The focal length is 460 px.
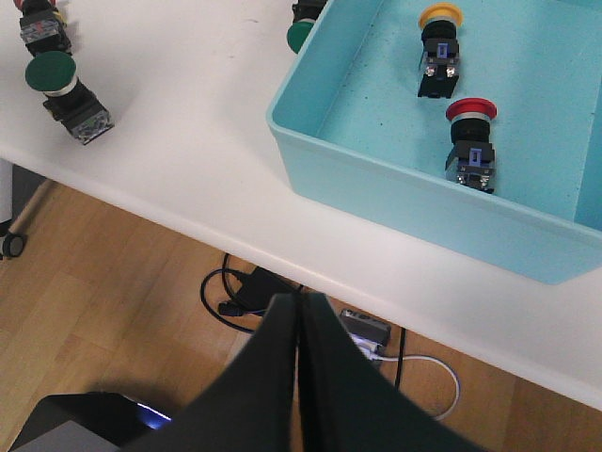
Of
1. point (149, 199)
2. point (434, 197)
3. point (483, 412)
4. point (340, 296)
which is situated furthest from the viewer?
point (483, 412)

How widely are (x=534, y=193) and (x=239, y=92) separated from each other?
0.894 ft

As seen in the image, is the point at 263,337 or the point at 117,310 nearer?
the point at 263,337

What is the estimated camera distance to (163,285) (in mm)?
1158

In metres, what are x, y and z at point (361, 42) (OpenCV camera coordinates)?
(0.062, -0.166, 0.450)

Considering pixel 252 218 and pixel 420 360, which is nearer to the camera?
pixel 252 218

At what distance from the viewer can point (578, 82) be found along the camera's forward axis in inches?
16.71

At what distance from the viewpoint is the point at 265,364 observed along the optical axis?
0.080 meters

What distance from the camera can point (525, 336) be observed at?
33.1 cm

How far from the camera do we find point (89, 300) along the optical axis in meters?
1.153

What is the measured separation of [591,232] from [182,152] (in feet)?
1.024

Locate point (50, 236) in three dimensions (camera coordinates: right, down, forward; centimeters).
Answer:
(-65.5, 5.8, 123.6)

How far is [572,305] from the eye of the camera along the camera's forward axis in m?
0.340

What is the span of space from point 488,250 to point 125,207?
0.292 metres

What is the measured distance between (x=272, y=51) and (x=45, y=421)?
0.802m

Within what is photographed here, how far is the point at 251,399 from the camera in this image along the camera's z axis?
6.9 centimetres

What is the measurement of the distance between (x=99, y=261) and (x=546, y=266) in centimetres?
111.6

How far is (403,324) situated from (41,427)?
80.6 cm

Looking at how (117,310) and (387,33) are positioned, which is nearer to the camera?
(387,33)

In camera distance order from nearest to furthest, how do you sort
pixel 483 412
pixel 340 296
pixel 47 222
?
pixel 340 296 → pixel 483 412 → pixel 47 222

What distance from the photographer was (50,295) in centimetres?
116.7

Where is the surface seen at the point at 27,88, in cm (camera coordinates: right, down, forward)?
(-26.1, -12.2, 45.1)

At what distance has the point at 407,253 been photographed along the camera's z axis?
1.193 ft
